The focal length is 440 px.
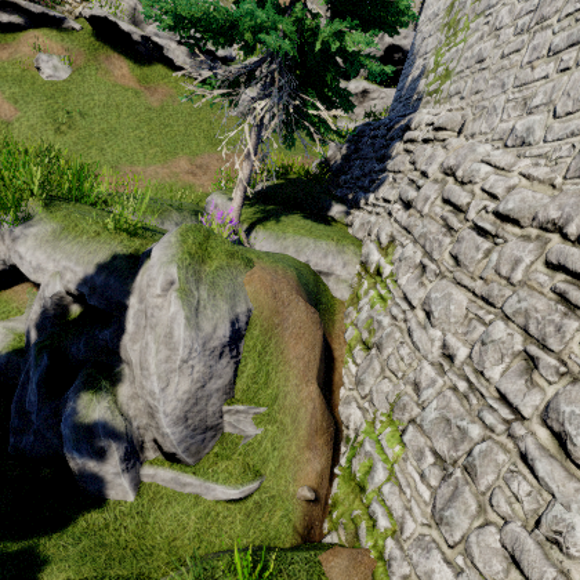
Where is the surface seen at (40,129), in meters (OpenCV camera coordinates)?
(-7.92, -5.01, 15.55)

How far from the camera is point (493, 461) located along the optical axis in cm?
388

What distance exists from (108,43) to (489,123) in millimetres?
16442

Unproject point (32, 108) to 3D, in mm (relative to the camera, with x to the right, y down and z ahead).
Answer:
(-8270, -5727, 15824)

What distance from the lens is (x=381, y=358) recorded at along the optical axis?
6.57m

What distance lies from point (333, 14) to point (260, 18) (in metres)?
3.02

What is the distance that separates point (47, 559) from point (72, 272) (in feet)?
12.2

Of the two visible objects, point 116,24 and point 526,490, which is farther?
point 116,24

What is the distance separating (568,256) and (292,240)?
5980mm

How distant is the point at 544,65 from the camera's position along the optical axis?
6165mm

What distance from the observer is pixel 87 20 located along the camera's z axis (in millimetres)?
17970

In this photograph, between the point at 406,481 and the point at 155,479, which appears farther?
the point at 155,479

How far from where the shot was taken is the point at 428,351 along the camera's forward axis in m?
5.63

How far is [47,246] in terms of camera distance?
6.93 m

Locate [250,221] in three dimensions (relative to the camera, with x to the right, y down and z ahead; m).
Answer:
(-0.88, -1.52, 10.71)

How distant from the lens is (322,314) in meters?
7.77

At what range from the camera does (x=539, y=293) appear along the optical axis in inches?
170

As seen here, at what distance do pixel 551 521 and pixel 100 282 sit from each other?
5.96 metres

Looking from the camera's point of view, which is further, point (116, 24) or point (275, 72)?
point (116, 24)

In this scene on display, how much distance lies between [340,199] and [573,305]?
331 inches

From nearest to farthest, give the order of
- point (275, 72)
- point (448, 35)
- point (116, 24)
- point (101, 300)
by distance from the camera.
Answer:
1. point (101, 300)
2. point (275, 72)
3. point (448, 35)
4. point (116, 24)

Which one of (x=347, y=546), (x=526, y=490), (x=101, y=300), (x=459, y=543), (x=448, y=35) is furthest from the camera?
(x=448, y=35)

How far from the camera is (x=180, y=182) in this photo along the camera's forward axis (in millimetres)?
15372
